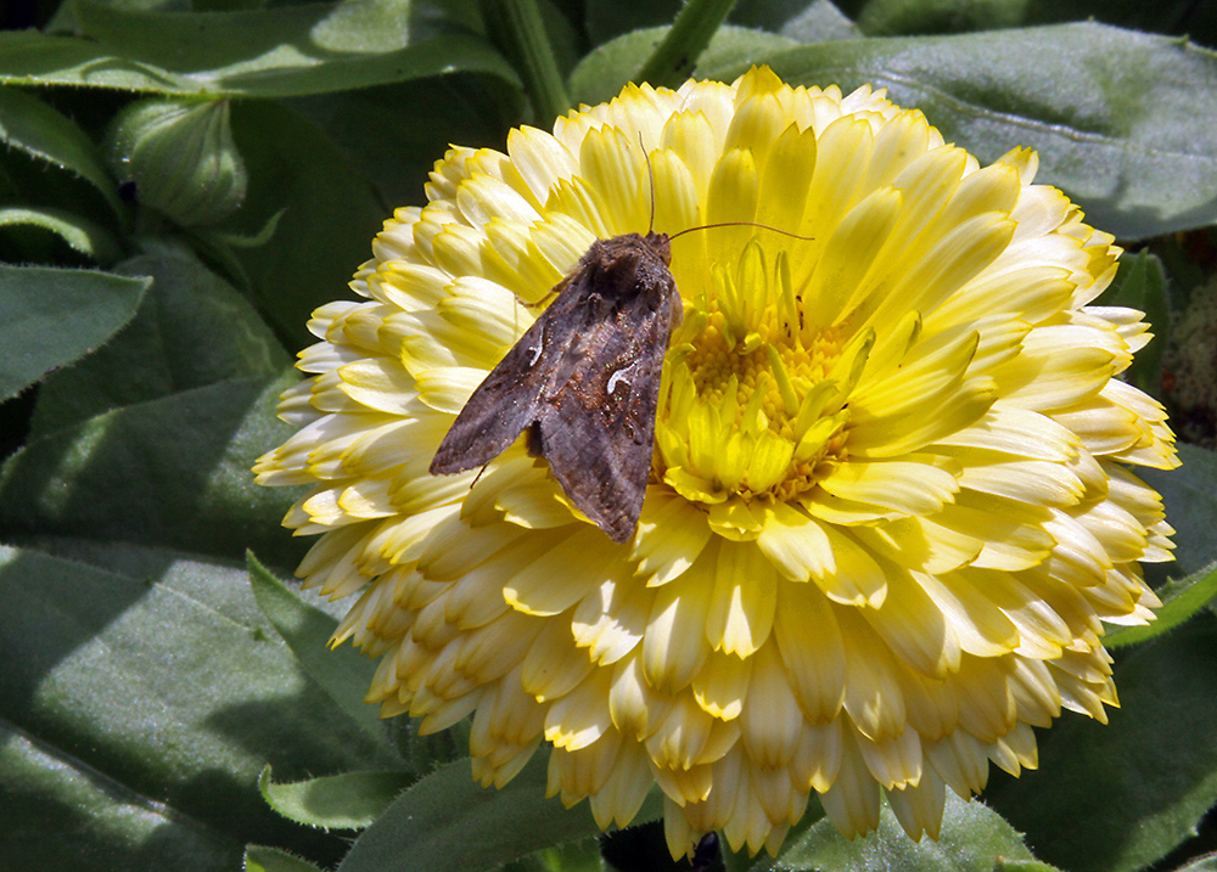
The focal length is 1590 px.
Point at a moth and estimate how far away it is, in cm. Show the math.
Position in the image: (584, 382)
Edges: (550, 470), (652, 231)
Size in pixels = √((652 - 550)² + (470 - 231)²) = 260 px
Physical size ≈ 1.7 cm
Distance = focal length · physical size / size in pixels = 1590 · 1.7 / 260 = 10.4 cm
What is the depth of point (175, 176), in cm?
12.7
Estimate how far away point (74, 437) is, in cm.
12.4
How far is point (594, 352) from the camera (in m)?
0.111
